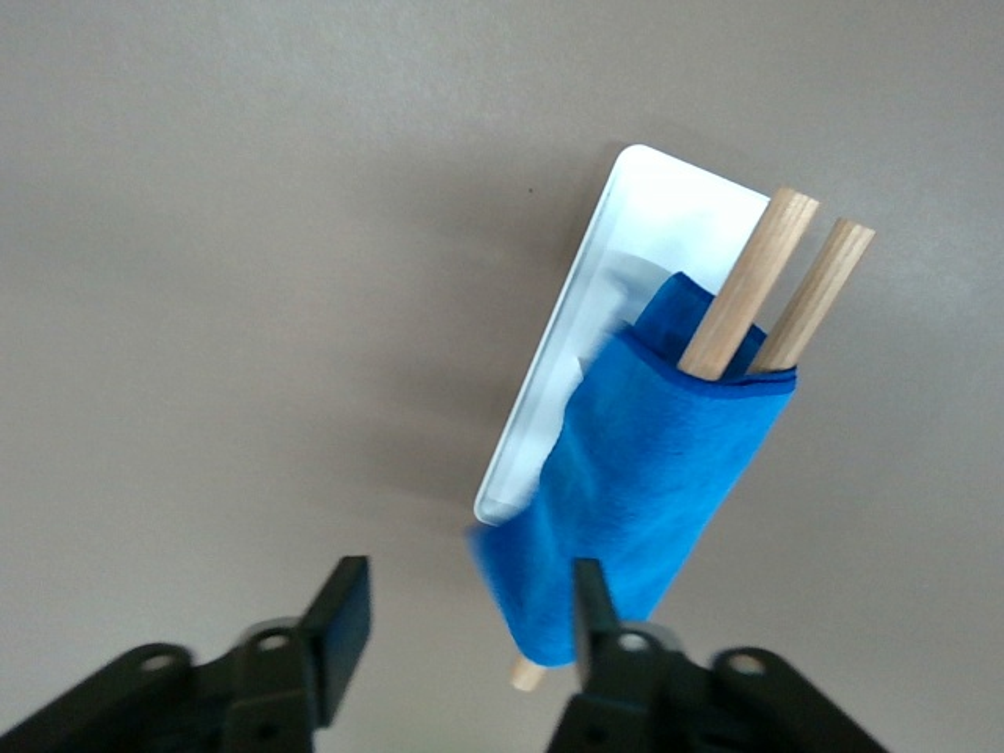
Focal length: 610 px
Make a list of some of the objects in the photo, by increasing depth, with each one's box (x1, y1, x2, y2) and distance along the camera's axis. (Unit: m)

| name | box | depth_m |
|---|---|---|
| wooden stick | [678, 188, 819, 381] | 0.203 |
| blue cloth | [471, 275, 795, 667] | 0.229 |
| wooden stick | [750, 218, 875, 373] | 0.229 |
| wooden stick | [510, 654, 546, 692] | 0.282 |
| white plastic tray | [474, 144, 767, 524] | 0.325 |

